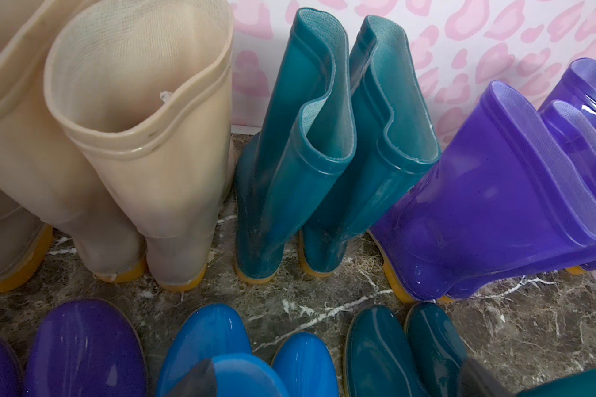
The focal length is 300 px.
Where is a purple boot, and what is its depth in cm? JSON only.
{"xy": [502, 208], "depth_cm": 27.9}
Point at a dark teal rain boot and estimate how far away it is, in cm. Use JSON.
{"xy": [396, 153], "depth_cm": 19.4}
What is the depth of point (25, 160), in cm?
16.0
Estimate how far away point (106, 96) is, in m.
0.200
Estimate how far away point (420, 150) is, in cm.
20.2
